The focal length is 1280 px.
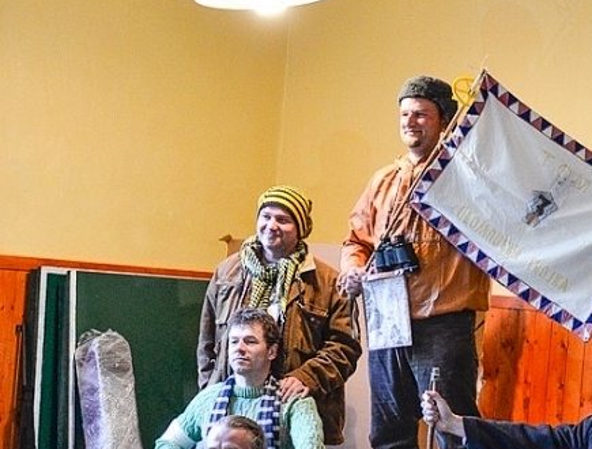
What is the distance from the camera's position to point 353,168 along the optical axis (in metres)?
3.02

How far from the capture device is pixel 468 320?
2771mm

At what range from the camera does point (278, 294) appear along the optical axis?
9.85ft

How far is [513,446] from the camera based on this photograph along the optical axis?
94.7 inches

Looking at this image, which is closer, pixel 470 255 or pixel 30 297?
pixel 470 255

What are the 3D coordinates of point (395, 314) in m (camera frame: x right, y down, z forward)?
(0.22, 0.20, 2.80)

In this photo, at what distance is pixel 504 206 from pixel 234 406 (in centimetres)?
76

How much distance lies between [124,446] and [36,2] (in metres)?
1.12

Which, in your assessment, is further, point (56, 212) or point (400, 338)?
point (56, 212)

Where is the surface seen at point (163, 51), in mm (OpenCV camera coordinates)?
(-324, -427, 3228)

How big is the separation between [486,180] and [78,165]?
1125mm

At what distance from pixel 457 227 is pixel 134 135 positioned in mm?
972

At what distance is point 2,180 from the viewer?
10.6 ft

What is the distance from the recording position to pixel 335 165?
305 centimetres

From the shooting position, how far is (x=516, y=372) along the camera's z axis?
2949mm

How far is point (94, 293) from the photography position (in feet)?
11.0

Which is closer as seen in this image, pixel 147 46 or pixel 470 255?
pixel 470 255

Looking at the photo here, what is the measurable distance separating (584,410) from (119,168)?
4.26ft

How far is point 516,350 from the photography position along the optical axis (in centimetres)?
294

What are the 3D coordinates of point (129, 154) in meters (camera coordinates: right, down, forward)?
(-0.41, -0.17, 3.26)

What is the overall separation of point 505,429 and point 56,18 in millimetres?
1547
